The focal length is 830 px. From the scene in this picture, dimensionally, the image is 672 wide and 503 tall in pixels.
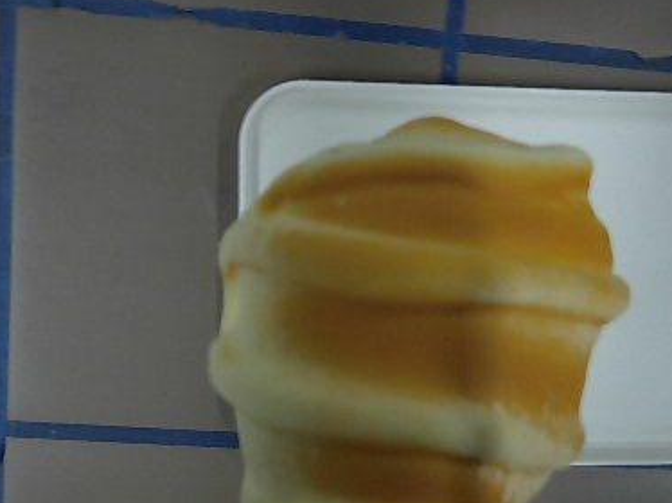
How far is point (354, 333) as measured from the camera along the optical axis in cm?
13.2

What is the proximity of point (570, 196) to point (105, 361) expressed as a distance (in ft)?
1.250

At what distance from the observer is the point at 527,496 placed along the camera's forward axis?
0.457ft

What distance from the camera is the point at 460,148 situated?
0.140m

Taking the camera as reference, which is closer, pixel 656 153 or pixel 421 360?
pixel 421 360

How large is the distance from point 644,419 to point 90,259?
1.136ft

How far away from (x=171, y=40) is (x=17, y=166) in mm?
108

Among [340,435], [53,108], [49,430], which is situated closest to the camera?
[340,435]

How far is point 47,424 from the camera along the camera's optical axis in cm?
47.9

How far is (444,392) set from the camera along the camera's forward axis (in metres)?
0.131

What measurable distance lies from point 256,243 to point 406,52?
34.3 cm

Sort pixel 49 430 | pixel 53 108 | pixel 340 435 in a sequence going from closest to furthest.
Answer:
pixel 340 435 → pixel 53 108 → pixel 49 430

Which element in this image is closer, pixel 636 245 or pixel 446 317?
pixel 446 317

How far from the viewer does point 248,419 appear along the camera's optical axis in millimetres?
136

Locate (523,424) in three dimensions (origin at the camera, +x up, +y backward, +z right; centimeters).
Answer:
(-2.8, -13.4, 3.0)

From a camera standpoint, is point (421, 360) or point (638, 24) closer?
point (421, 360)

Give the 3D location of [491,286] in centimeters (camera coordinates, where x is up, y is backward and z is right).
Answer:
(-0.6, -13.2, 2.5)

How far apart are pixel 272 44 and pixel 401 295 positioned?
1.128ft

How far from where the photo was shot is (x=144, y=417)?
19.05 inches

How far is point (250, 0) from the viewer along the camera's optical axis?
445 millimetres

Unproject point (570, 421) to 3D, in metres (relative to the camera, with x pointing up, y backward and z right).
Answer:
(-0.029, -0.140, 0.039)

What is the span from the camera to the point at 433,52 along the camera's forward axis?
1.510 feet
